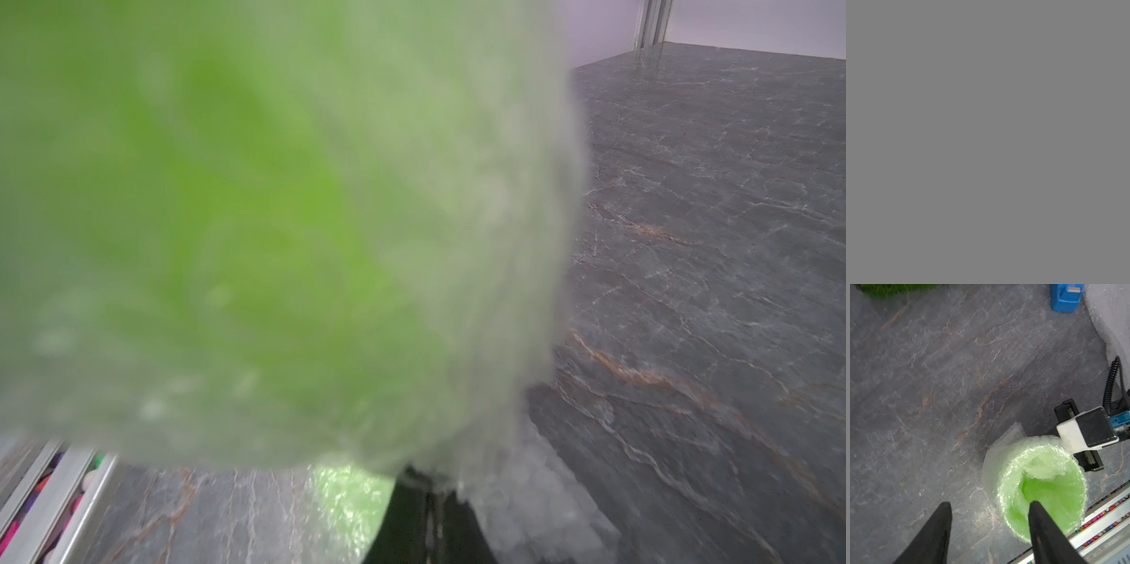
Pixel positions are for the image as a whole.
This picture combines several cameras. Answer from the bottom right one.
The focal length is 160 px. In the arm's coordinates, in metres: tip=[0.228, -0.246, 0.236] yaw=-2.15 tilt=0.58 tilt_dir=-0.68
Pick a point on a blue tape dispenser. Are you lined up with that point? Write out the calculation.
Blue tape dispenser: pixel (1066, 296)
Where the gripper would land: (979, 461)
Offset right in the picture ≈ 0.170 m
Offset up in the picture ≈ 0.305 m
Picture right, in the arm's axes = (cos(yaw), sin(yaw)) = (cos(-2.15), sin(-2.15)) = (-0.547, -0.837)
Picture up, in the arm's axes = (-sin(yaw), cos(yaw)) = (0.837, -0.547)
Move = offset right * picture right + offset up * picture up = 0.170 * (-0.547, -0.837) + 0.305 * (0.837, -0.547) = (0.162, -0.309) m
Target = tip + move = (0.228, -0.246) + (0.162, -0.309) = (0.390, -0.555) m
Distance to move = sqrt(0.162^2 + (-0.309)^2) = 0.349 m
Lined up (within 0.02 m)? 0.349 >= 0.02, so no
